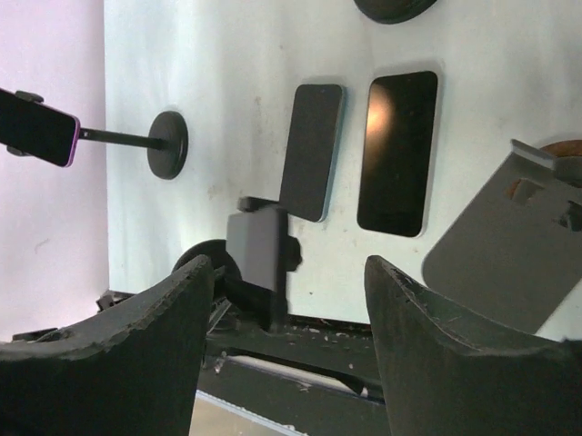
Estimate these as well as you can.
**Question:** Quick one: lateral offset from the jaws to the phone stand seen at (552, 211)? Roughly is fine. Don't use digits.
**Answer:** Right: fourteen centimetres

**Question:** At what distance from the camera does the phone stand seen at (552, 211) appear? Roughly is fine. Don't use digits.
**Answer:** Twenty-one centimetres

